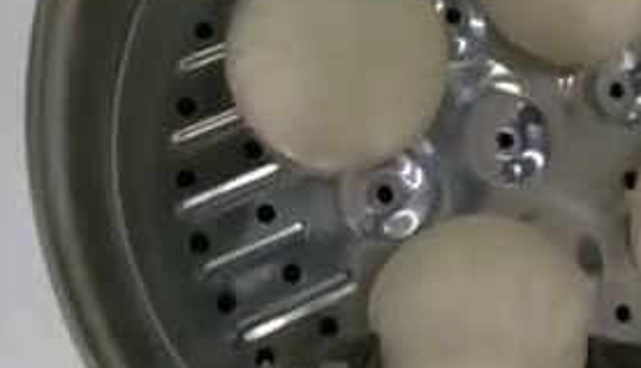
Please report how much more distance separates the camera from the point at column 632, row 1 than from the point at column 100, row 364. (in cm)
4.9 centimeters
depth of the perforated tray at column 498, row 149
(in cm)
28.1 centimeters
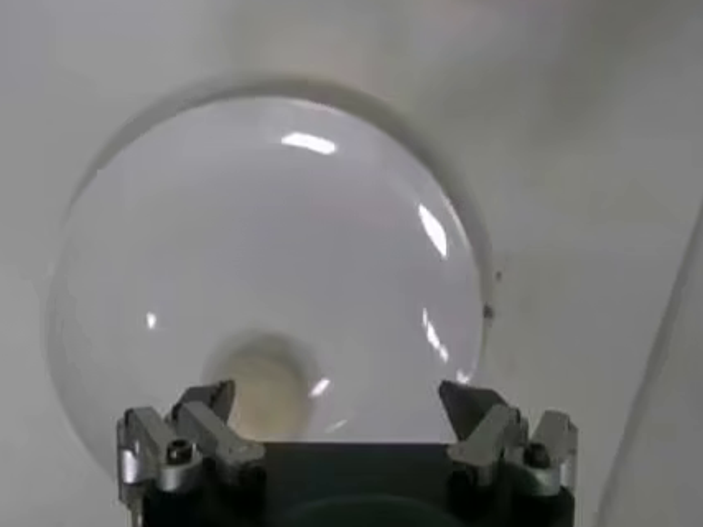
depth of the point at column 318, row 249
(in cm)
40.6 centimeters
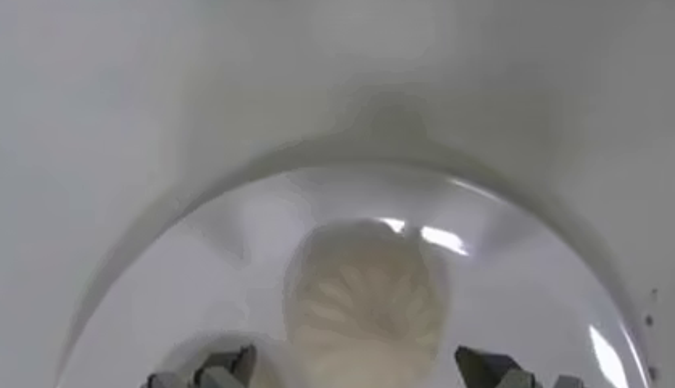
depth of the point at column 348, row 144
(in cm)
29.8 centimeters
